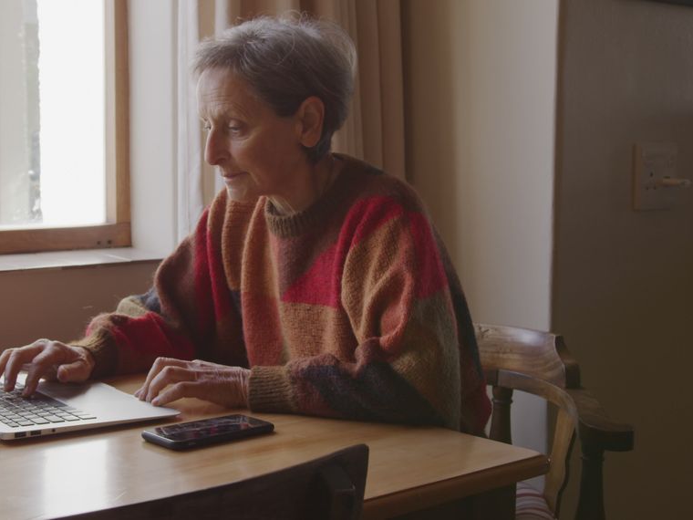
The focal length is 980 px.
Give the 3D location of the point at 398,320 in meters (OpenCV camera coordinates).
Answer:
(0.07, 0.08, 1.30)

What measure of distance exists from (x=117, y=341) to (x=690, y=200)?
4.22 ft

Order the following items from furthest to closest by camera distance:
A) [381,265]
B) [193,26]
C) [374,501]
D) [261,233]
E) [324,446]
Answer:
[193,26], [261,233], [381,265], [324,446], [374,501]

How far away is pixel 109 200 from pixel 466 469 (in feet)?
4.85

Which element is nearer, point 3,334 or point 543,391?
point 543,391

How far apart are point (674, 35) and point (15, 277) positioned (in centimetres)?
144

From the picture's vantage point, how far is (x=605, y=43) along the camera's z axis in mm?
1978

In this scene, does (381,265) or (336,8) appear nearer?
(381,265)

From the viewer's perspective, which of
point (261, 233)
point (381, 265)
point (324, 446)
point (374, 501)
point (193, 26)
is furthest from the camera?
point (193, 26)

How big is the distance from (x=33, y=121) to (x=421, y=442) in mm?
1480

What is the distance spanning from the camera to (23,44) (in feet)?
7.41

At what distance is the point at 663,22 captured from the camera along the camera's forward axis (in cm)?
206

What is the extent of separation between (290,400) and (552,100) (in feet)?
3.08

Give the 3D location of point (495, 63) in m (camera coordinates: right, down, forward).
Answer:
(0.31, -0.41, 2.06)

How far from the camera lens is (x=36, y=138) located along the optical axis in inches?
89.9

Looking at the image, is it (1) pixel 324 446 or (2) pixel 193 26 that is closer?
(1) pixel 324 446

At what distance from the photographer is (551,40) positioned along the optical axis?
1.92 meters

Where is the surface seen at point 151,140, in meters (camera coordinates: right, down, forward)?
(-0.45, -0.28, 2.24)

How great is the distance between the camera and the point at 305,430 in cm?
122

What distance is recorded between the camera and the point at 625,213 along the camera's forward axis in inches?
80.6

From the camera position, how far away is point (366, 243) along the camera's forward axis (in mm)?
1423

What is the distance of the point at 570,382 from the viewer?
1485mm

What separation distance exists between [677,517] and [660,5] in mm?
1117
